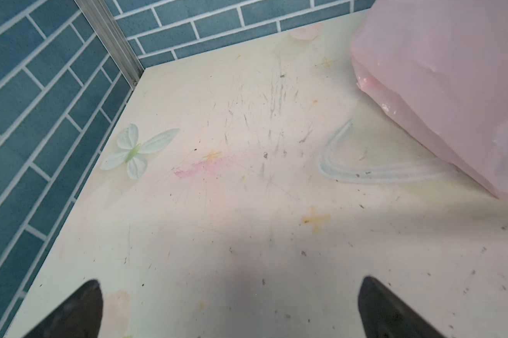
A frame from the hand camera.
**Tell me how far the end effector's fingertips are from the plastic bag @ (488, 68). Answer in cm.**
Approximately 19.0 cm.

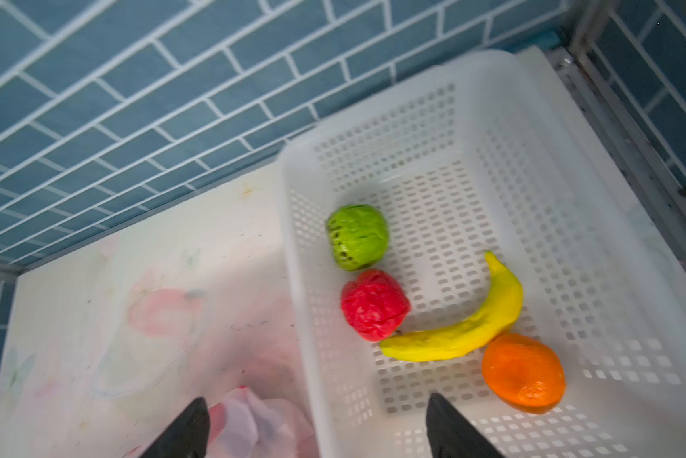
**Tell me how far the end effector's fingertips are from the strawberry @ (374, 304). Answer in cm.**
Approximately 19.8 cm.

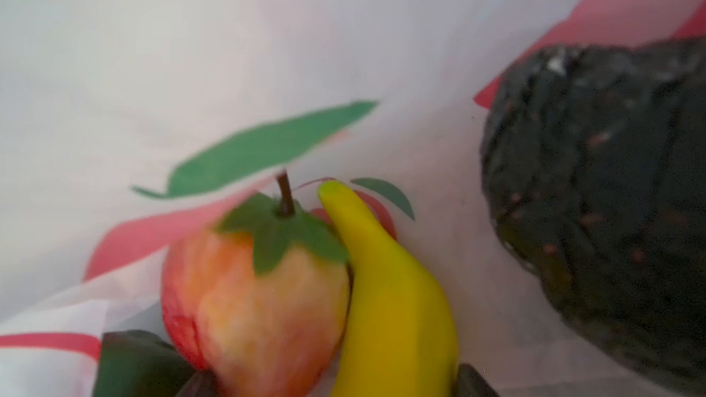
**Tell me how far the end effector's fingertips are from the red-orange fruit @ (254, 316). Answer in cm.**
Approximately 2.6 cm.

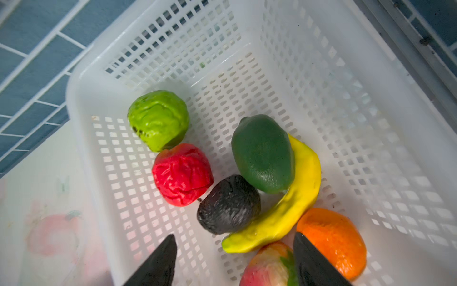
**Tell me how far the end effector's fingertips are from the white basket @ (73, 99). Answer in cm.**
Approximately 22.5 cm.

